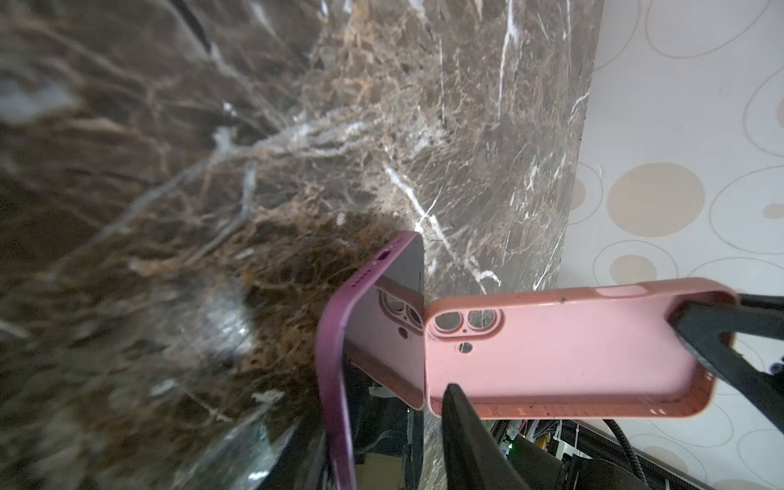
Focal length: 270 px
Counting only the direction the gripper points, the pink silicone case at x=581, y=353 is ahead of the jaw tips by 4.7 cm.
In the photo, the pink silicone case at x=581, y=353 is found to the right of the gripper.
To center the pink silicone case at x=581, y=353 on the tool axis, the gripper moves 10.7 cm to the right and 2.9 cm down.
